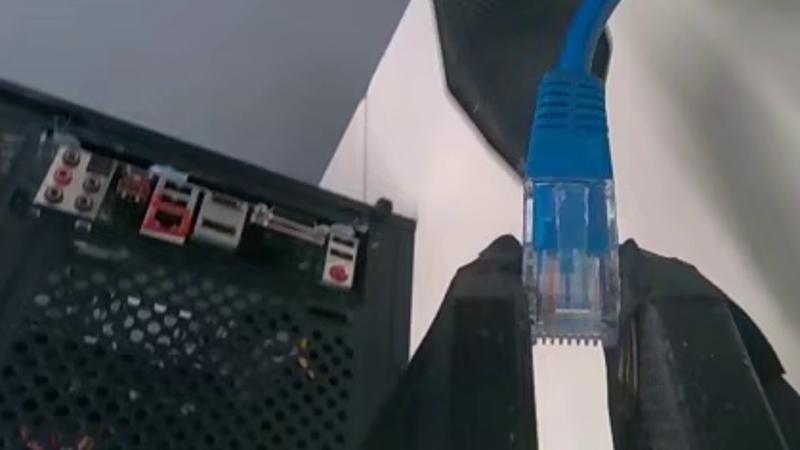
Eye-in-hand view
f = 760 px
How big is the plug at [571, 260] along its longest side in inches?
1.2 inches

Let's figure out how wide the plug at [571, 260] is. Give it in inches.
0.4 inches

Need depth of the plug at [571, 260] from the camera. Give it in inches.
3.4 inches

